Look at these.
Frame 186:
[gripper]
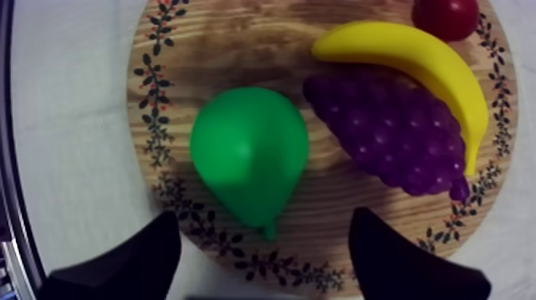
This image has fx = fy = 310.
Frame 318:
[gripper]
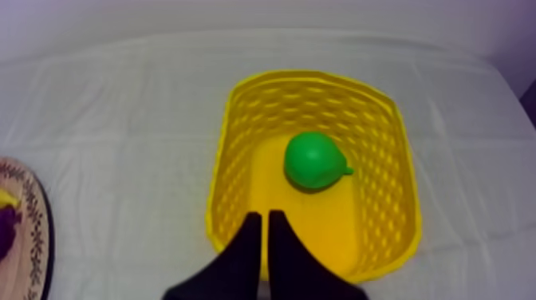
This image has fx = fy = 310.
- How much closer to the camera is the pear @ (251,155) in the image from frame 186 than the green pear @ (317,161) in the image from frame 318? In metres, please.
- 0.185 meters
